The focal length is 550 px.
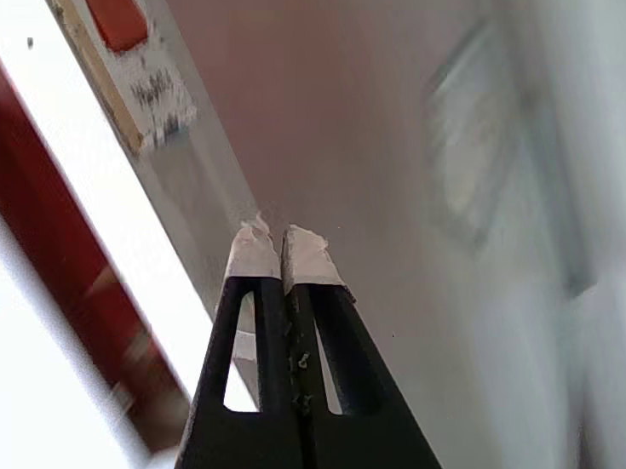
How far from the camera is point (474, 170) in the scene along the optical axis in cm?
72.8

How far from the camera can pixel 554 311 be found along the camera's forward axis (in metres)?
0.775

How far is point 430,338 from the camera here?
763 mm

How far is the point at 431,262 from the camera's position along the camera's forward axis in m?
0.741

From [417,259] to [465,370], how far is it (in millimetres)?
176

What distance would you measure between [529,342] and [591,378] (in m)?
0.091

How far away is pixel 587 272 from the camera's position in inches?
28.42

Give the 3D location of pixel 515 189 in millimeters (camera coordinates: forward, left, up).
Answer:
(727, -246, 55)

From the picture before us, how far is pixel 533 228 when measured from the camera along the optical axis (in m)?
0.745

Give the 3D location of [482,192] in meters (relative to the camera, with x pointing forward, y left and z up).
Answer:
(0.731, -0.208, 0.051)

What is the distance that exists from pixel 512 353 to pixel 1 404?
835 mm

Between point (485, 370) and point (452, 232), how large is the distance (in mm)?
199

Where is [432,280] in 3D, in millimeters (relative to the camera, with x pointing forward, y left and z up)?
(747, -153, -60)

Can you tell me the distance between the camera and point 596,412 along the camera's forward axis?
0.787 metres

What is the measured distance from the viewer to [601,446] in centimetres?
80.9

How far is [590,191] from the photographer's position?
0.696 metres
